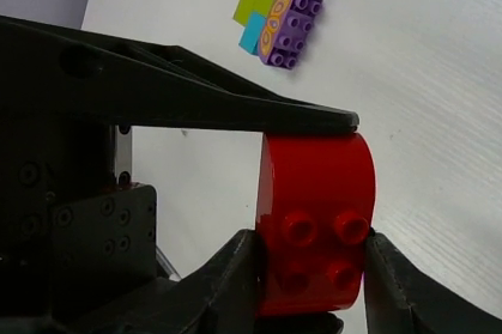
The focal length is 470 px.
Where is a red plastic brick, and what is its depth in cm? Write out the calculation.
Location: (316, 180)
Opposite edges: (315, 138), (315, 311)
Apparent span = 311 - 138 = 173 px
Actual span ≈ 5.3 cm
Depth = focal length * actual span / apparent span = 470 * 5.3 / 173 = 14.4 cm
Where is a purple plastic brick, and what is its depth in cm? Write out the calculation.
Location: (289, 24)
Opposite edges: (267, 20), (307, 36)
Apparent span = sqrt((307 - 267)^2 + (36 - 20)^2) = 43 px
Actual span ≈ 3.5 cm
Depth = focal length * actual span / apparent span = 470 * 3.5 / 43 = 38.3 cm
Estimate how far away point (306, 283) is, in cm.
13.9
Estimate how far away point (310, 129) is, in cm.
14.0
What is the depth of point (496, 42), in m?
0.29
